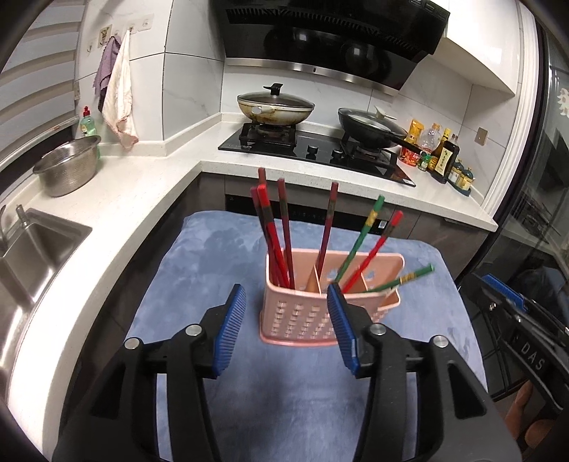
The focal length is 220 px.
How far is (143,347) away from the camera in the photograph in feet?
0.210

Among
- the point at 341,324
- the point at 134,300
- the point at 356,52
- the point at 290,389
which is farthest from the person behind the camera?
the point at 356,52

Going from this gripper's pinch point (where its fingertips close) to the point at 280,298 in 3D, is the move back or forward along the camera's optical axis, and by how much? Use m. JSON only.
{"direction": "forward", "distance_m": 0.092}

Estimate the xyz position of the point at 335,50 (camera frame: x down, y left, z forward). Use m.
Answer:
(-0.816, -0.227, 0.721)

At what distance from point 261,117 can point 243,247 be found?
0.543 m

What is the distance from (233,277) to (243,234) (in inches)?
4.62

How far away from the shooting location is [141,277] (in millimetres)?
403

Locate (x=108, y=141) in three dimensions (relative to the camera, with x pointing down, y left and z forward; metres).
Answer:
(-0.342, 0.675, 0.578)

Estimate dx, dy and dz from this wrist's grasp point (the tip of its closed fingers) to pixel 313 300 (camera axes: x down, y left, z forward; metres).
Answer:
(0.039, -0.030, 0.090)

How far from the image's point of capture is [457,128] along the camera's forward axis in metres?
0.951

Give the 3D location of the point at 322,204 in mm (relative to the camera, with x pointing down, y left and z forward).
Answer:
(-86, -125, 719)

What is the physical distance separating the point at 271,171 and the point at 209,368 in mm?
626

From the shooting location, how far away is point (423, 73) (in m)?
0.797

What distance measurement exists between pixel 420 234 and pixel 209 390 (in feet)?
2.883

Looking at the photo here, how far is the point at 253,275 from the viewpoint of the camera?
39.8cm

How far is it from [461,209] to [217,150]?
3.305 feet

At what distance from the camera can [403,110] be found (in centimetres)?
96.4

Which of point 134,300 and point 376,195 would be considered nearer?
point 134,300

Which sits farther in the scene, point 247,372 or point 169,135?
point 169,135

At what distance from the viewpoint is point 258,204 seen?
0.722ft

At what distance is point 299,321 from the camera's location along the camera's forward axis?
0.837 ft

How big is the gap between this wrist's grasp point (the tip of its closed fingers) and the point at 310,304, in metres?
0.109

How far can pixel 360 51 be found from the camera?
69.1 centimetres

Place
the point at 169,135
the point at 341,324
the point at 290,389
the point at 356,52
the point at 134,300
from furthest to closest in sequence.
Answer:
the point at 356,52, the point at 169,135, the point at 134,300, the point at 290,389, the point at 341,324

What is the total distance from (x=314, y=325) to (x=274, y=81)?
1.131m

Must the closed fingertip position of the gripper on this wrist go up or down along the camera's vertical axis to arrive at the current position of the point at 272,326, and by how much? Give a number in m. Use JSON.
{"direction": "down", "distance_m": 0.092}
